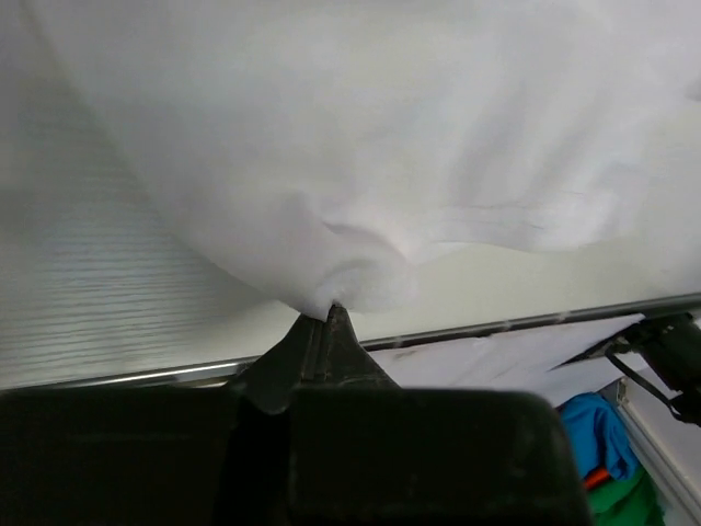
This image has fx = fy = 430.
Between the spot at (455, 453) and the cloth at (362, 164), the more distant from the lens is the cloth at (362, 164).
Comparing how far the spot at (162, 333) and the spot at (689, 156) are from the camera, the nearer is the spot at (162, 333).
The image puts the spot at (103, 228) at a depth of 111 millimeters.
The spot at (90, 43) has a depth from the camera of 78 millimeters.
In this image, the depth of the spot at (638, 127) is roughly 165 millimeters.
Relative to the camera, the spot at (444, 139) sits at a depth of 130 millimeters.
